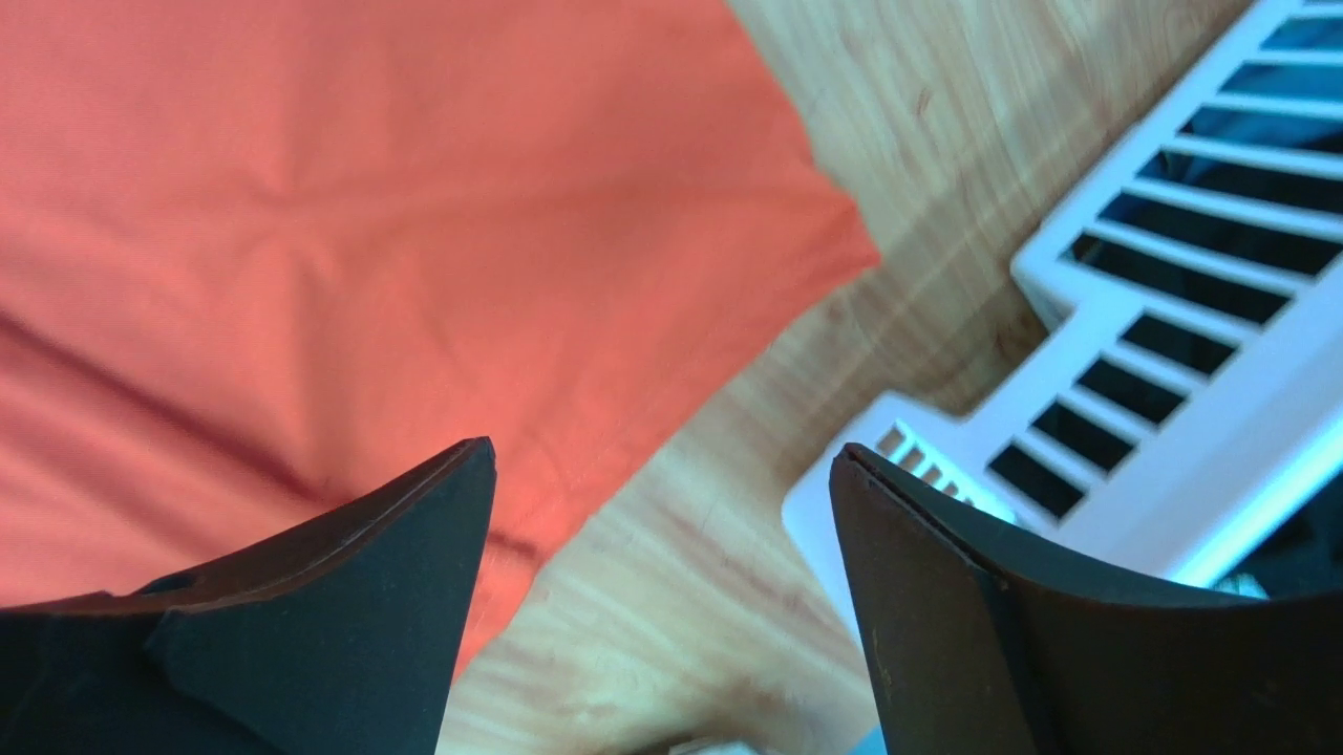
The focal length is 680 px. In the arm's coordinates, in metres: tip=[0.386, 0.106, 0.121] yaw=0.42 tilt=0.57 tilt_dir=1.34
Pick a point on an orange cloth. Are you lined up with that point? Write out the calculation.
Orange cloth: pixel (403, 227)
Where the gripper would land: (556, 308)
Error right in the image: about -0.046 m
Error up in the image: about 0.032 m
Image right, in the arm's axes = (cos(yaw), sin(yaw)) = (cos(0.42), sin(0.42)) = (0.913, 0.408)
Image up, in the arm's axes = (-sin(yaw), cos(yaw)) = (-0.408, 0.913)
Move = error right * image right + error up * image up = -0.046 * (0.913, 0.408) + 0.032 * (-0.408, 0.913) = (-0.055, 0.010) m
New position = tip + move = (0.386, 0.106) + (-0.055, 0.010) = (0.331, 0.116) m
Length of the move = sqrt((-0.055)^2 + 0.010^2) = 0.056 m
Lined up (within 0.02 m)? 0.056 >= 0.02, so no
